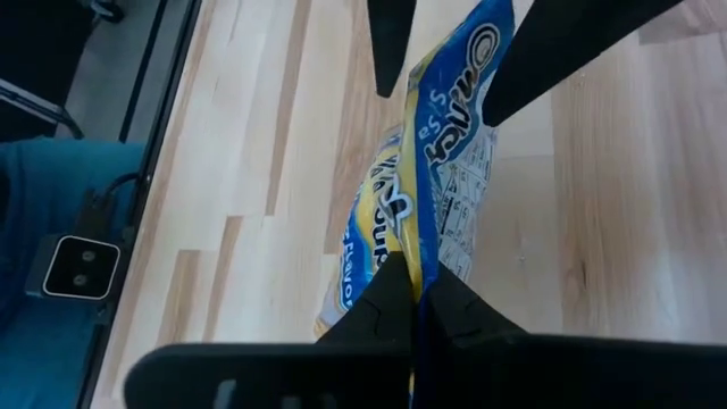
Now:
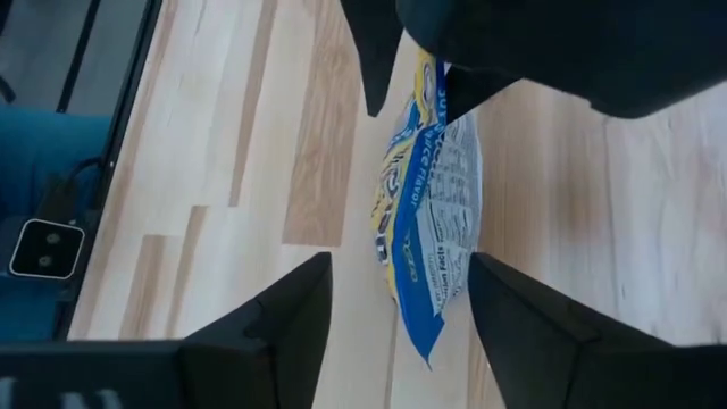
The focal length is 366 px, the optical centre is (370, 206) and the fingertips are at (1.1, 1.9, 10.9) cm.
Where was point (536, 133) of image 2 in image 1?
[632, 110]
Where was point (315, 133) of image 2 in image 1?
[357, 128]
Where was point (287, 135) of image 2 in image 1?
[327, 133]
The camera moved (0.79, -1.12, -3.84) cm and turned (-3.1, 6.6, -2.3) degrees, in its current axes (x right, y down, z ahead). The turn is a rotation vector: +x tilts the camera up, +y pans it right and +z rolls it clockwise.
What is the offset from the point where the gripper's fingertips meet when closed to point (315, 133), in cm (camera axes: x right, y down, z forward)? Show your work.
Match in image 1: (357, 128)
Lens distortion: small
With the camera's turn undone = (357, 128) rotated by (3.1, -6.6, 2.3) degrees = (318, 105)
Disparity in y = 105 − 133 = -28 px
Pixels from centre = 105 − 206 = -101 px
Depth = (focal length × move down − pixels from centre × move ahead) / disparity = (366 × (-1.12) − (-101) × (-3.84)) / (-28) = (-409.92 − 387.84) / (-28) = -797.76 / (-28) = 28.5 cm
Right of the camera = (x − centre x) × depth / focal length = (315 − 370) × 28.5 / 366 = -4.3 cm
Down from the camera = (y − centre y) × depth / focal length = (133 − 206) × 28.5 / 366 = -5.7 cm
Offset = (right, down, depth) − fingertips = (-4.3, -5.7, 28.5) − (1.1, 1.9, 10.9) = (-5.4, -7.6, 17.6) cm
Between the fingers? no
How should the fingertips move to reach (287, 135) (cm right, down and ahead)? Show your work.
Match in image 1: (327, 133)
Lens distortion: small
With the camera's turn undone = (327, 133) rotated by (3.1, -6.6, 2.3) degrees = (286, 108)
Disparity in y = 108 − 135 = -27 px
Pixels from centre = 108 − 206 = -98 px
Depth = (focal length × move down − pixels from centre × move ahead) / disparity = (366 × (-1.12) − (-98) × (-3.84)) / (-27) = (-409.92 − 376.32) / (-27) = -786.24 / (-27) = 29.1 cm
Right of the camera = (x − centre x) × depth / focal length = (287 − 370) × 29.1 / 366 = -6.6 cm
Down from the camera = (y − centre y) × depth / focal length = (135 − 206) × 29.1 / 366 = -5.6 cm
Offset = (right, down, depth) − fingertips = (-6.6, -5.6, 29.1) − (1.1, 1.9, 10.9) = (-7.7, -7.5, 18.2) cm
Between the fingers? no
